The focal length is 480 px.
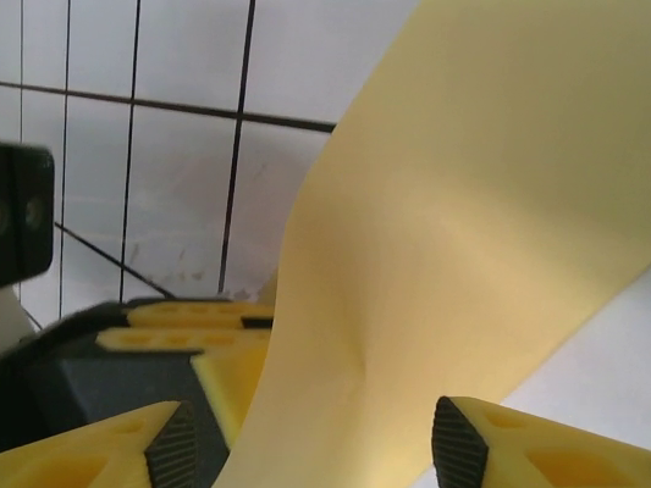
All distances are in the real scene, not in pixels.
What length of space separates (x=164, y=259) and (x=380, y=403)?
15.0 centimetres

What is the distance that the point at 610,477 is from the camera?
0.063 meters

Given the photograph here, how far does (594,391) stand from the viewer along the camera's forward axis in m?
0.127

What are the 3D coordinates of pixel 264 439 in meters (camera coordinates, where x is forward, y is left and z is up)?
(0.134, 0.017, -0.055)

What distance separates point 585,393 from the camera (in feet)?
0.421

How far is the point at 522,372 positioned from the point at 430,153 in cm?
7.0

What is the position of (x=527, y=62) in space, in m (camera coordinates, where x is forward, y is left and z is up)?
(0.132, -0.054, 0.049)

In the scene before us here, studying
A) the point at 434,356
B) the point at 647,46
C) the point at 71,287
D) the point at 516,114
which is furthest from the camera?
the point at 71,287

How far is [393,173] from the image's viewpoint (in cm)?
16.2

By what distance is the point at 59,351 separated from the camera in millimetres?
129

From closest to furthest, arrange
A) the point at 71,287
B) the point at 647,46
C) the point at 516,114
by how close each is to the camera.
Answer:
1. the point at 647,46
2. the point at 516,114
3. the point at 71,287

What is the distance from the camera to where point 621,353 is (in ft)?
0.401

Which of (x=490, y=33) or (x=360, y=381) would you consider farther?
(x=360, y=381)

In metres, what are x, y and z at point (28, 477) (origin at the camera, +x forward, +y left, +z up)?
(0.061, 0.039, -0.031)

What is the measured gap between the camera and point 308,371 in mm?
148

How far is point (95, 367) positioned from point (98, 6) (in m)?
0.265

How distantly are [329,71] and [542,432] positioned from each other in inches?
5.60

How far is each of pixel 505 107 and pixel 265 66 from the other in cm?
10.4

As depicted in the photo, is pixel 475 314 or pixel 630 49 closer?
pixel 630 49

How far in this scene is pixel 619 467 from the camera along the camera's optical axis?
0.063 metres

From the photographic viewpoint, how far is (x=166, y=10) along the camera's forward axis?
9.63 inches

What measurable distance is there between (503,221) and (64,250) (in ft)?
1.096

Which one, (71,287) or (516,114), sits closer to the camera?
(516,114)
